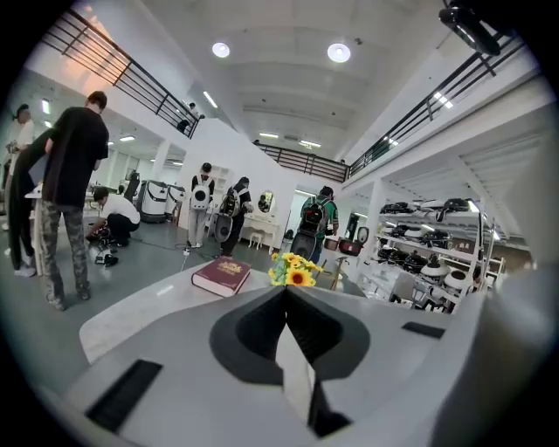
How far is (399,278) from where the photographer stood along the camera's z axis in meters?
1.092

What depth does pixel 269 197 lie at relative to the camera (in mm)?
3570

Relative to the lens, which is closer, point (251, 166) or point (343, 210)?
point (251, 166)

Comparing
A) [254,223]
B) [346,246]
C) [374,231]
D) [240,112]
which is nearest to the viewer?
[346,246]

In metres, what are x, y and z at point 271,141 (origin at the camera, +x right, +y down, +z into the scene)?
(-0.555, -3.772, 5.640)

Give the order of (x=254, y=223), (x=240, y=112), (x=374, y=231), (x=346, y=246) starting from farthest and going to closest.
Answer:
(x=240, y=112) > (x=254, y=223) > (x=374, y=231) > (x=346, y=246)

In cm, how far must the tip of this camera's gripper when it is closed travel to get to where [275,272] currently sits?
38.9

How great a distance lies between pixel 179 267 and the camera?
1497 millimetres

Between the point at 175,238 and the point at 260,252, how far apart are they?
190.2cm

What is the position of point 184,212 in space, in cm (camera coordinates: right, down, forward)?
(-266.6, -26.1, 311.0)

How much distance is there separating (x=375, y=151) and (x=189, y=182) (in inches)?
213.34

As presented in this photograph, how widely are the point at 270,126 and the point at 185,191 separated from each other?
4765 millimetres

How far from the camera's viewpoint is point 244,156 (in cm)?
346.3

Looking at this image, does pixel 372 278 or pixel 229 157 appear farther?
pixel 229 157

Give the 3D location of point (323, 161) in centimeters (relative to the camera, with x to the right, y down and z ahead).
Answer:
(163.0, -243.1, 494.4)

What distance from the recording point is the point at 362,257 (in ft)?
7.753

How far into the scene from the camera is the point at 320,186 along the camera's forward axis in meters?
4.937

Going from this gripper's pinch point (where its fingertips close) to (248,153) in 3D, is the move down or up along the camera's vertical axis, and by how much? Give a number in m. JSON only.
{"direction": "up", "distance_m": 2.031}

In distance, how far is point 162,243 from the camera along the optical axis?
1910mm

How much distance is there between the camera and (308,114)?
4577 mm

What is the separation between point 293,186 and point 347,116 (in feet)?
12.919

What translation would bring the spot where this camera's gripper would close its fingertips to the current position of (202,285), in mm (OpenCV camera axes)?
(-278, 160, 268)

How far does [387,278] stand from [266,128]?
282.04 inches

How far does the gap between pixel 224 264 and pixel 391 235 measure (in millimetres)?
2588

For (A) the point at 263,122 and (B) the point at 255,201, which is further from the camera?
(A) the point at 263,122

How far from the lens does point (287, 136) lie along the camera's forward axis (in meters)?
5.628

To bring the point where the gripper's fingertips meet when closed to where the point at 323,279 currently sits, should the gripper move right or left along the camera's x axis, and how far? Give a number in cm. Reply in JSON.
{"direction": "right", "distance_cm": 78.2}
